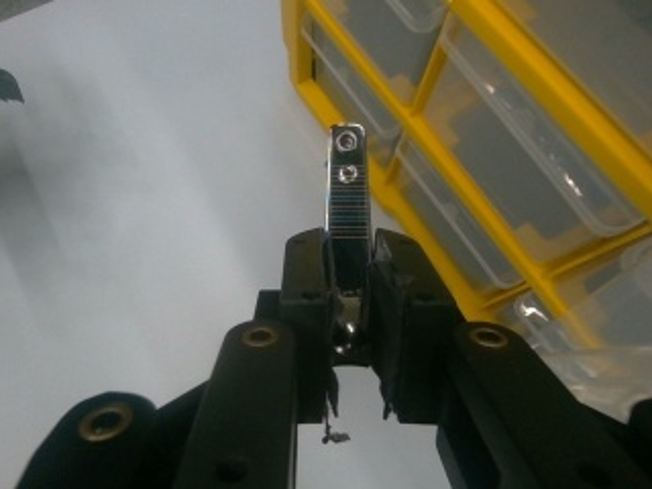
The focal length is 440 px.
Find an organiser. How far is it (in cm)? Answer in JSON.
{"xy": [502, 117], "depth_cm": 19.0}
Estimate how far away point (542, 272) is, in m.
0.24
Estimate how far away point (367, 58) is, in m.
0.28
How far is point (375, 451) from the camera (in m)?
0.32
